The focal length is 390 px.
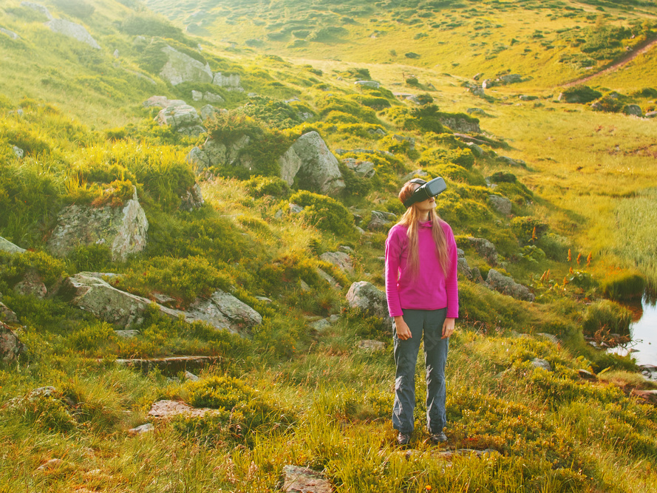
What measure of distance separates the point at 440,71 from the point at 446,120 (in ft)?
152

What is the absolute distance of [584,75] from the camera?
60.0 m

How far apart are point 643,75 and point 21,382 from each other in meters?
77.9

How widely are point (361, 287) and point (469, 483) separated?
5.29 metres

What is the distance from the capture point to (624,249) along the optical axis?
52.9ft

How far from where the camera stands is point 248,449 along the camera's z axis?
4160mm

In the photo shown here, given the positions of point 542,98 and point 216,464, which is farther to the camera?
point 542,98

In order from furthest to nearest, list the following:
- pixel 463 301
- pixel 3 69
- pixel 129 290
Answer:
pixel 3 69 > pixel 463 301 > pixel 129 290

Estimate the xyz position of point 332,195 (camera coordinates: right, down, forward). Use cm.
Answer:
(16, -209, 1594)

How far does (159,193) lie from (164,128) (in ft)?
30.8

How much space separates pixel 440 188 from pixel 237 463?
365 cm

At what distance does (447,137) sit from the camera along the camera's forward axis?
90.1 feet

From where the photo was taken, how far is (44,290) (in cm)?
613

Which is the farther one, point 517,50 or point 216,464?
point 517,50

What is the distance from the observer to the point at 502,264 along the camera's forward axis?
49.1 ft

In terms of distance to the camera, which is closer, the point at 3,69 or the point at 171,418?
the point at 171,418

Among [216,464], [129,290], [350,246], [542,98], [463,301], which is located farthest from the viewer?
[542,98]

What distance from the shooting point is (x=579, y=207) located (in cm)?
2079

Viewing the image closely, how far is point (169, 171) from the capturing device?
10024 millimetres

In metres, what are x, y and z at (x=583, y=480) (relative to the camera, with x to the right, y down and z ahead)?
(2.60, 2.39, 3.89)

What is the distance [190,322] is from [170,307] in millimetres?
586

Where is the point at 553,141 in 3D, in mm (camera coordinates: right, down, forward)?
(20228, -9447, 34406)

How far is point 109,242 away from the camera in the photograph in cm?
755
